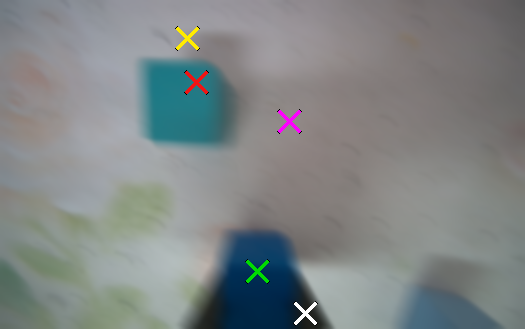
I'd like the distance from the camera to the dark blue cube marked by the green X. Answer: Roughly 7.2 centimeters
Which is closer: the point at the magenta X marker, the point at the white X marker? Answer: The point at the white X marker
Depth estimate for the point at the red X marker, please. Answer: Roughly 7.2 centimeters
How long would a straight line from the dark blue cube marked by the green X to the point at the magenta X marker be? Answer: Roughly 7.0 centimeters
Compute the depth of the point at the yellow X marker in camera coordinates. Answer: Roughly 9.8 centimeters
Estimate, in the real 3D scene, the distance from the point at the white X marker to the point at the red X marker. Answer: Roughly 8.9 centimeters
